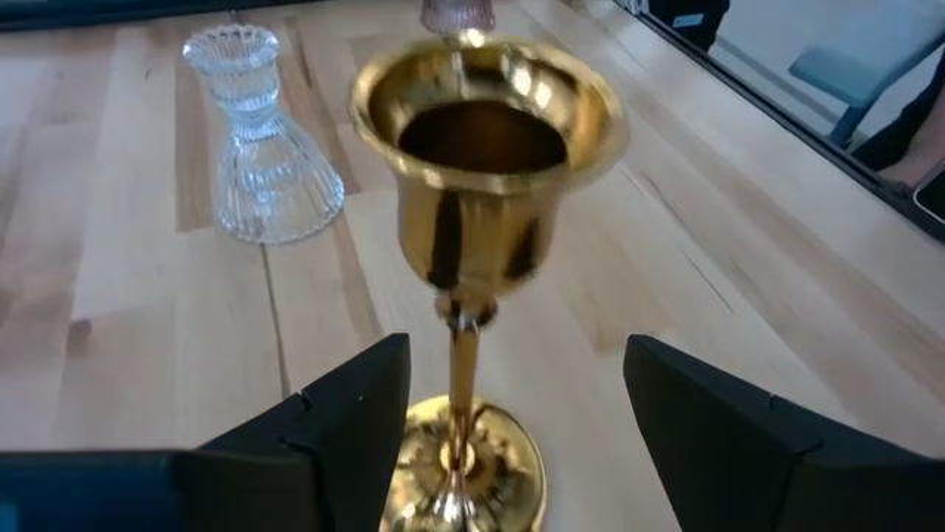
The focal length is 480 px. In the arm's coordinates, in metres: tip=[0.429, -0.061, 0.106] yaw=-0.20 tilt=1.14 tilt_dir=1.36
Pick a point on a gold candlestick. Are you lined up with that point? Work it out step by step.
Gold candlestick: pixel (471, 266)
Where the gripper would land if lowered vertically: (521, 354)
Gap right in the picture ≈ -0.012 m
Gap up in the picture ≈ -0.002 m
Picture right, in the arm's axes = (cos(yaw), sin(yaw)) = (cos(-0.20), sin(-0.20)) = (0.980, -0.199)
Picture up, in the arm's axes = (-sin(yaw), cos(yaw)) = (0.199, 0.980)
Move = gap right * picture right + gap up * picture up = -0.012 * (0.980, -0.199) + (-0.002) * (0.199, 0.980) = (-0.012, 0.000) m
Goal = tip + move = (0.429, -0.061) + (-0.012, 0.000) = (0.417, -0.061) m
Distance to move = sqrt((-0.012)^2 + 0.000^2) = 0.012 m
Lined up (within 0.02 m)? 0.012 < 0.02, so yes
